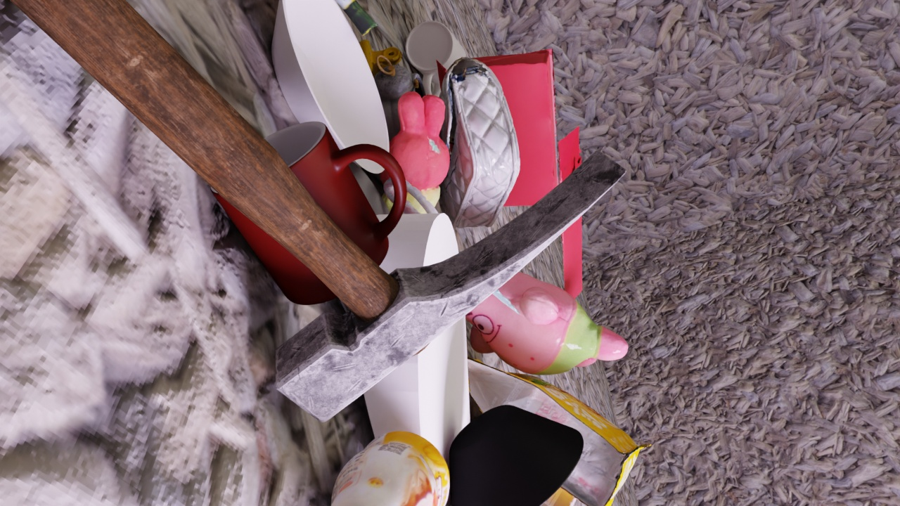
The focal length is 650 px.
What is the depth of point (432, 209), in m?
0.592
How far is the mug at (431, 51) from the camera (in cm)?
98.9
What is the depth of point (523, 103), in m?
0.909
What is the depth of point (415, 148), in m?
0.616
